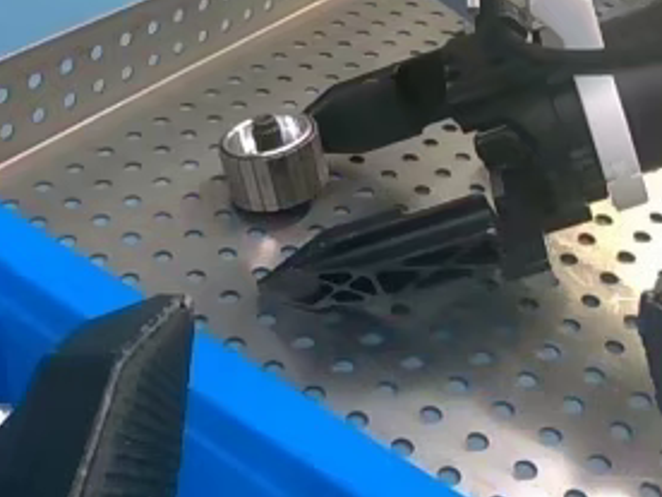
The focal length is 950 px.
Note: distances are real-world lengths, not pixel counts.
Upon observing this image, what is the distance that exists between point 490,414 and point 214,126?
0.169 meters

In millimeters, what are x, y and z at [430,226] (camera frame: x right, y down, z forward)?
(29, -6, 278)

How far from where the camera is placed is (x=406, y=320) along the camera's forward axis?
292 millimetres

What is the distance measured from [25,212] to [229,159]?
7.3 cm

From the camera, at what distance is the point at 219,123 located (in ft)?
1.218

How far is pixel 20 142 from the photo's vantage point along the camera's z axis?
0.343 meters

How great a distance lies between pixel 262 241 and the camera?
319mm

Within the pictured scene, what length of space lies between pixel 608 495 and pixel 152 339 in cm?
18.8

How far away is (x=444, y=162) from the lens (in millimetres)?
360

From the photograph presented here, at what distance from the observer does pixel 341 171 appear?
35.1cm

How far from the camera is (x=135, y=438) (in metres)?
0.082

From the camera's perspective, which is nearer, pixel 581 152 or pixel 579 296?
pixel 581 152

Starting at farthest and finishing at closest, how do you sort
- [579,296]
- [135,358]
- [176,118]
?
[176,118]
[579,296]
[135,358]

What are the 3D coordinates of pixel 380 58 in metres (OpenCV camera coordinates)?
(0.022, -0.084, 0.419)

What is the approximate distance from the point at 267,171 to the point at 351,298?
0.179ft

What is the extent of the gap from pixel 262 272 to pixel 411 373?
0.063 m

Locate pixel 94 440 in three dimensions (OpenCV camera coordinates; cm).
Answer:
(-1.8, 1.5, 7.3)

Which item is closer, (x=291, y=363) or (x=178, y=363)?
(x=178, y=363)

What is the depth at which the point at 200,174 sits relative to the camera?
0.345 meters

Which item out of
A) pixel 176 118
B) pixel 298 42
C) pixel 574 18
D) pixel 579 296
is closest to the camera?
pixel 574 18

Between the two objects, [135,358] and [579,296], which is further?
[579,296]

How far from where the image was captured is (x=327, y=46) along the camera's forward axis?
0.424 meters
